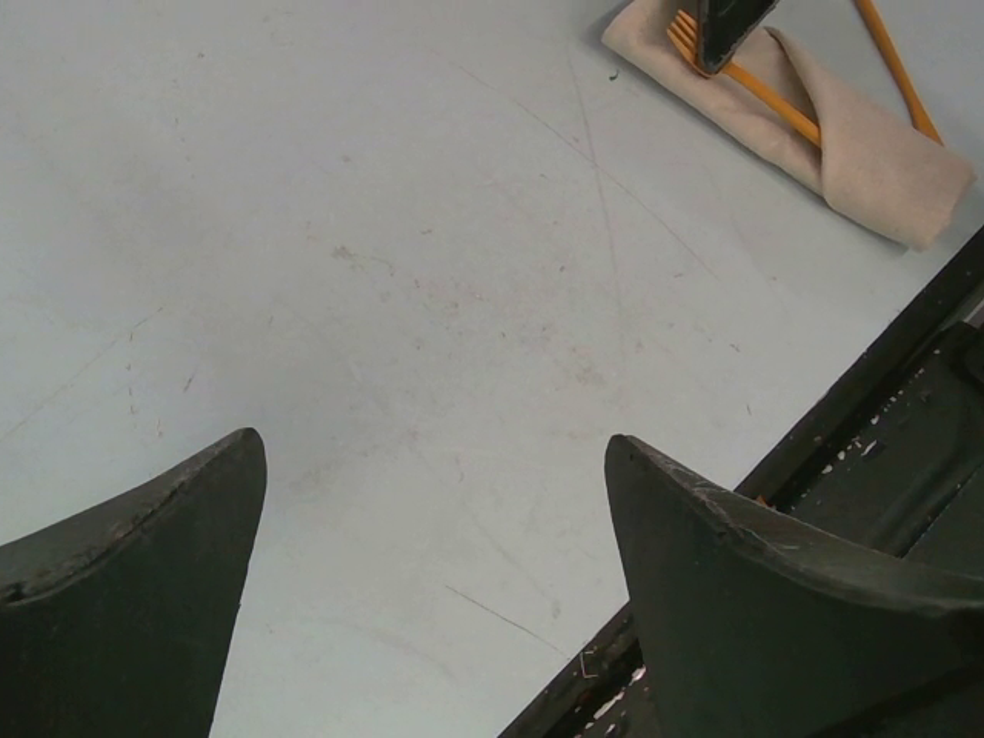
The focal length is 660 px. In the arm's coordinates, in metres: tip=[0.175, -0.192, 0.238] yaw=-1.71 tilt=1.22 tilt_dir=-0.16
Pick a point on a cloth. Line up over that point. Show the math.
Cloth: at (892, 180)
Going straight down, the gripper lands at: (416, 544)
Gap right in the picture ≈ 0.310 m
Gap up in the picture ≈ 0.225 m
Picture right, in the arm's axes = (cos(yaw), sin(yaw)) = (cos(-1.71), sin(-1.71)) = (-0.139, -0.990)
Picture up, in the arm's axes = (-sin(yaw), cos(yaw)) = (0.990, -0.139)
Move = gap right × picture right + gap up × picture up = 0.310 × (-0.139, -0.990) + 0.225 × (0.990, -0.139) = (0.180, -0.338) m
Goal = tip + move = (0.175, -0.192) + (0.180, -0.338) = (0.355, -0.530) m
Length of the move = √(0.180² + (-0.338)²) = 0.383 m
Lined up before the move (within 0.02 m)? 0.383 ≥ 0.02, so no
